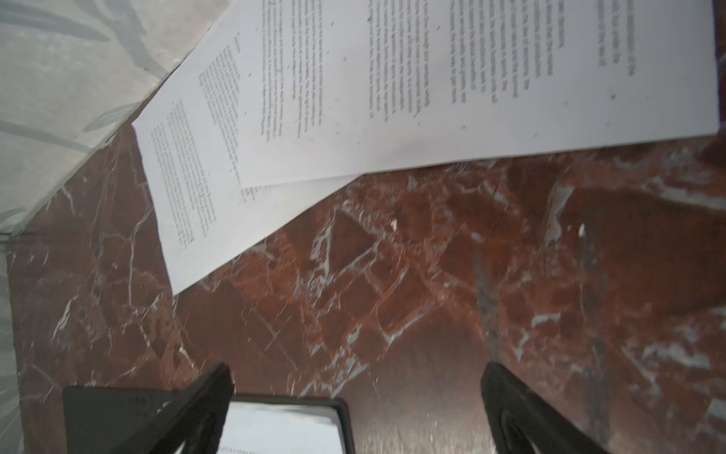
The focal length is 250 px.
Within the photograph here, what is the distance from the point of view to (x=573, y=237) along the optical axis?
0.137 metres

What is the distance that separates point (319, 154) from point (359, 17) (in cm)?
9.8

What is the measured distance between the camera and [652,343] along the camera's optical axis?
0.407 ft

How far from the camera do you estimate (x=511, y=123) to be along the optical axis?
15.0 cm

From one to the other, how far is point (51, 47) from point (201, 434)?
40.0 centimetres

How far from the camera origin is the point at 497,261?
0.152 m

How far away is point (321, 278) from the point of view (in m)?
0.202

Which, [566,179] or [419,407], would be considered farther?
[419,407]

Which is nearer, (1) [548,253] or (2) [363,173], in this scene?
(1) [548,253]

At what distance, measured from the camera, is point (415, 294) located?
0.172 m

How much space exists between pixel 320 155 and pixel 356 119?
3.8 cm

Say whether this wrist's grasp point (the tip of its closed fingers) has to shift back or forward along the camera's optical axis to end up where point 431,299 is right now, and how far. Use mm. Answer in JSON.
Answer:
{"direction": "forward", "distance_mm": 73}

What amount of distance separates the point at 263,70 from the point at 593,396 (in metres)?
0.311

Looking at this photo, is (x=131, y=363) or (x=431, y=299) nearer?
(x=431, y=299)

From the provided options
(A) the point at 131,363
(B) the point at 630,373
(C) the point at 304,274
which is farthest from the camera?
(A) the point at 131,363

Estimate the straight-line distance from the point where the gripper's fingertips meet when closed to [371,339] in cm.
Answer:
9.4

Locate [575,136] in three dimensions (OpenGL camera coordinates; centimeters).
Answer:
(11.9, 4.6, -13.6)

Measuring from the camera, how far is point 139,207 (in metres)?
0.312

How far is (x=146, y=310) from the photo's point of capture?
302 millimetres

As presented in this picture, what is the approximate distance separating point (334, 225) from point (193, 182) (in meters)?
0.175

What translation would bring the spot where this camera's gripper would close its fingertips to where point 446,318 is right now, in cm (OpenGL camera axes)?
(6.0, -0.3, -6.9)

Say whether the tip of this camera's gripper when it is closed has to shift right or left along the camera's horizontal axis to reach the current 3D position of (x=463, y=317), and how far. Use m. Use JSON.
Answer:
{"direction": "right", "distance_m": 0.070}

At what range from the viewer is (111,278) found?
0.337 meters

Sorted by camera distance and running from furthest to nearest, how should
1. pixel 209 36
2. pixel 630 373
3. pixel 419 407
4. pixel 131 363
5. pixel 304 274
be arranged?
pixel 131 363, pixel 209 36, pixel 304 274, pixel 419 407, pixel 630 373

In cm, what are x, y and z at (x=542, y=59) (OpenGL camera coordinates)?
(10.7, 8.9, -14.4)

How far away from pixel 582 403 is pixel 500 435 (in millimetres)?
93

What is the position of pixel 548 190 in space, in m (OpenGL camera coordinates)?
(0.108, 0.020, -0.142)
